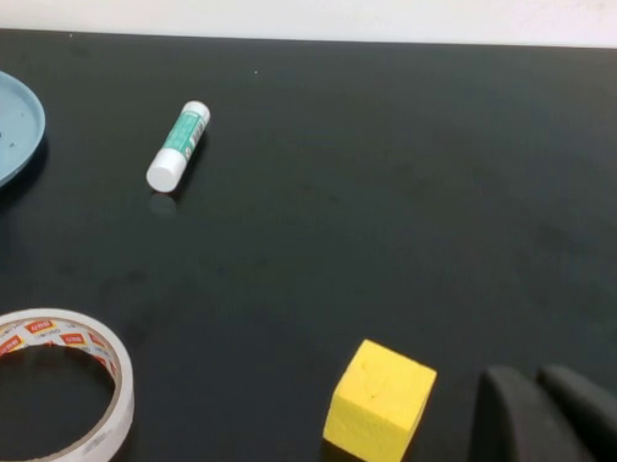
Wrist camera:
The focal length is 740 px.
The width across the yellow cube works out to 0.036m.
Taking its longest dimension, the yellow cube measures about 0.051m.
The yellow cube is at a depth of 0.316m.
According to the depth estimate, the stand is 0.505m from the camera.
